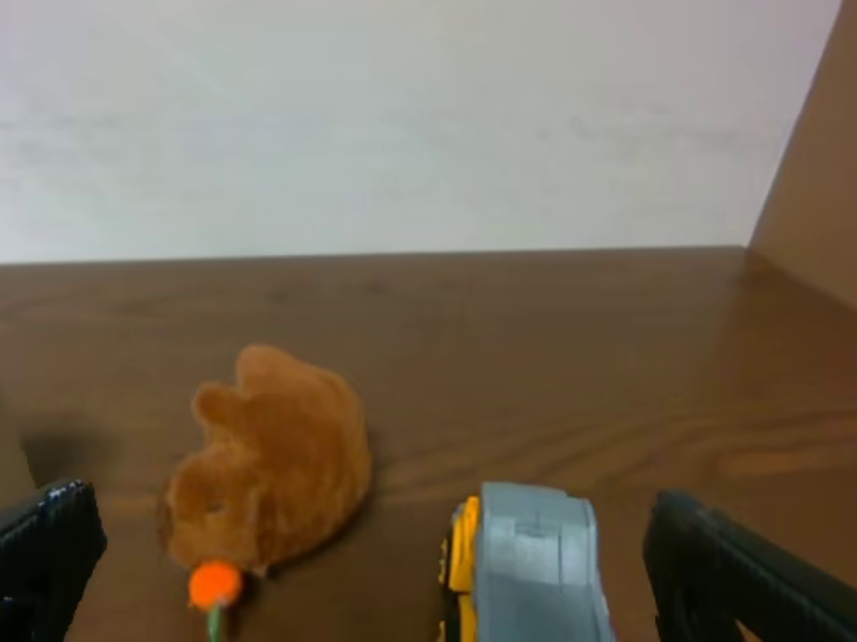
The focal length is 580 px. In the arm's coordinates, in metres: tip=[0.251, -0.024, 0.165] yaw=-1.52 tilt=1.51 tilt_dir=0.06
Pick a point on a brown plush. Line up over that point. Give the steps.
Brown plush: at (275, 457)
Where the gripper would land: below the image
Error right in the image ≈ -0.044 m
Error up in the image ≈ 0.135 m
Image right, in the arm's axes = (cos(yaw), sin(yaw)) = (cos(-1.52), sin(-1.52)) = (0.051, -0.999)
Image up, in the arm's axes = (-sin(yaw), cos(yaw)) = (0.999, 0.051)
Move = error right × image right + error up × image up = -0.044 × (0.051, -0.999) + 0.135 × (0.999, 0.051) = (0.133, 0.051) m
New position = tip + move = (0.251, -0.024) + (0.133, 0.051) = (0.384, 0.027) m
Length of the move = √(0.133² + 0.051²) = 0.142 m
Lined up before moving (within 0.02 m)? 0.142 ≥ 0.02, so no
